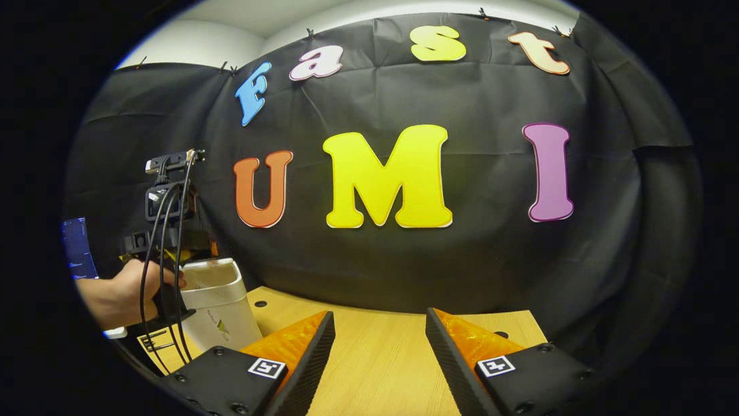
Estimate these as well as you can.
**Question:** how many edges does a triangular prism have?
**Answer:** A triangular prism has nine edges.

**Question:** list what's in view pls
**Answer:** Colorful cutout letters, a black cloth backdrop, a wooden table, a whitish bin, a hand holding a black device with cables, and two gripper jaws with square markers.

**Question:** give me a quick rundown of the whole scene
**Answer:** A fisheye view looks across a light wooden table toward a black cloth backdrop with big colorful letters on it. Two black and orange gripper jaws reach in from the bottom. At the left, a hand holds a black device with cables beside a pale bin.

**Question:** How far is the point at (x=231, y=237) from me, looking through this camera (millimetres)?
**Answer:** 834

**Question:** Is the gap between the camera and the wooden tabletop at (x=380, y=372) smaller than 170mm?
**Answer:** no

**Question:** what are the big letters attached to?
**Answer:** They're on the black cloth hanging behind the table.

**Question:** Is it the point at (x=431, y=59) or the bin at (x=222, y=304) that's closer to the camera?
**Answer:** bin at (x=222, y=304)

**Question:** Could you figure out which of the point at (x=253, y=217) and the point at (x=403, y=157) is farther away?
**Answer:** point at (x=253, y=217)

